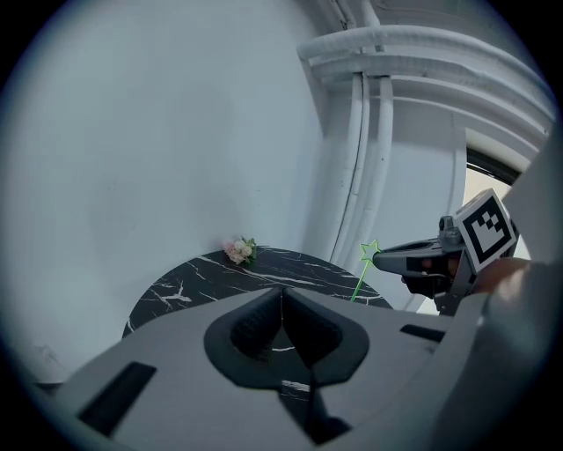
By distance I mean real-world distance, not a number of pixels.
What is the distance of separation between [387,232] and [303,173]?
0.786 metres

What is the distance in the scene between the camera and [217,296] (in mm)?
356

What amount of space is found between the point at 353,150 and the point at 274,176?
544mm

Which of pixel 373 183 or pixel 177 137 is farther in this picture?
pixel 373 183

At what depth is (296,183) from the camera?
94.2cm

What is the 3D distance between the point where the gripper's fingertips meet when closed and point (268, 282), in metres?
0.396

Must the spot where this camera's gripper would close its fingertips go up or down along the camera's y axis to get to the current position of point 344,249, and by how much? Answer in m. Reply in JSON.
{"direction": "down", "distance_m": 0.132}

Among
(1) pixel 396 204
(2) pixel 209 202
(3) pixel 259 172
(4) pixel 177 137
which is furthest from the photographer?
(1) pixel 396 204

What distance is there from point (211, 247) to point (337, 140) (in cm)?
125.4

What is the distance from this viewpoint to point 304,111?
2.522ft

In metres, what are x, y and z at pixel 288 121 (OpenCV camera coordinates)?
(0.042, -0.620, 0.691)

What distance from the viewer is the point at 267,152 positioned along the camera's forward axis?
66.0 cm

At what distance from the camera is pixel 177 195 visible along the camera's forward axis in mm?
401

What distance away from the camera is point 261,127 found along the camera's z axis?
0.576 m

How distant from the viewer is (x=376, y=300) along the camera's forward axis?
40.5 cm

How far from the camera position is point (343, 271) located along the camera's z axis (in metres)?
0.601

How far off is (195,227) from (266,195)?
407 mm

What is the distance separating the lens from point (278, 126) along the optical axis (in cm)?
65.1

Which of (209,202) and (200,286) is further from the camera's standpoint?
(209,202)

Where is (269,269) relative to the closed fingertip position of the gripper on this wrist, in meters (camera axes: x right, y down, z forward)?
(-0.057, 0.142, 0.439)

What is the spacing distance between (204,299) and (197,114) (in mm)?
621

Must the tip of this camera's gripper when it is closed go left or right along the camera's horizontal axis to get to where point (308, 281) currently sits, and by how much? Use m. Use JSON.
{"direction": "right", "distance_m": 0.101}

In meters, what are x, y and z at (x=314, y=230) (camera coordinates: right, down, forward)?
(0.312, 0.066, 1.224)

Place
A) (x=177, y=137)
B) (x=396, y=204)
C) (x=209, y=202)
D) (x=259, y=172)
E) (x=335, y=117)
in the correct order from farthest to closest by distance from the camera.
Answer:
(x=335, y=117)
(x=396, y=204)
(x=259, y=172)
(x=209, y=202)
(x=177, y=137)

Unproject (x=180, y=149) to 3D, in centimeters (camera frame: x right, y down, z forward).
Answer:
(-34.4, -25.5, 35.9)

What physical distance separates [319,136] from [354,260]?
1.026 metres

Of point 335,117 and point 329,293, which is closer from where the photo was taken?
point 329,293
